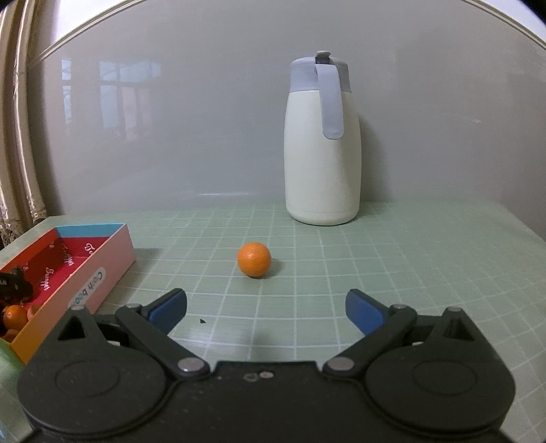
**Question:** Tell me the distance from the viewpoint to pixel column 243, row 289. (in centimetres) Number only.
**Answer:** 27.1

**Question:** For this image, is pixel column 131, row 194 less than 30 cm away from the camera? (yes/no)
**Answer:** no

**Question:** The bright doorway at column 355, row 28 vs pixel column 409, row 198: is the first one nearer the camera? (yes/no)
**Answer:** not in view

**Question:** Say the depth of the green grid mat at column 409, row 273. (in centimetres) Number only.
**Answer:** 26.9

**Question:** Find a small orange. Give the pixel, then the depth in centimetres.
**Answer:** column 254, row 260, 27.4 cm

